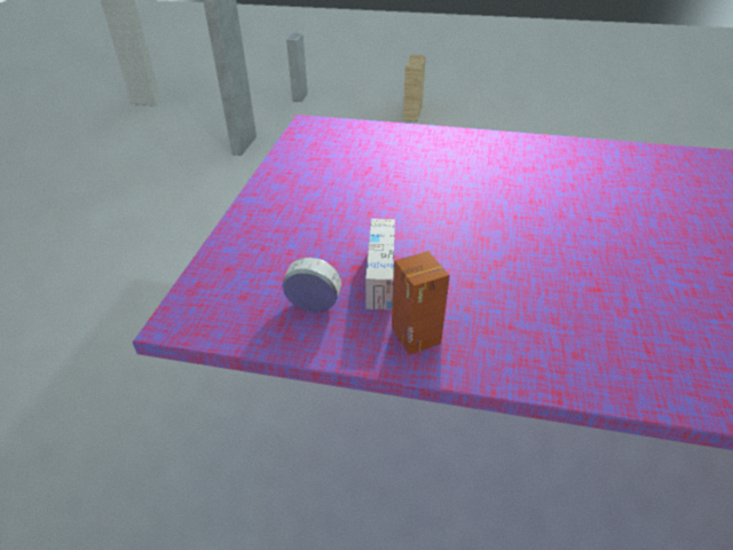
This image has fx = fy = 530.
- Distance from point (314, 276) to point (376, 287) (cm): 9.4 cm
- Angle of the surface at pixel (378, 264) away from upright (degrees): 90°
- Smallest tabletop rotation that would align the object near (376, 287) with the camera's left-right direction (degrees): 87°
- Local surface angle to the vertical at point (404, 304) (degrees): 0°
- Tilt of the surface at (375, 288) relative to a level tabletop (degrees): 90°
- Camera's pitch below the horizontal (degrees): 41°
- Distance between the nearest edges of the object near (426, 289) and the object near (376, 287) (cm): 3.5 cm
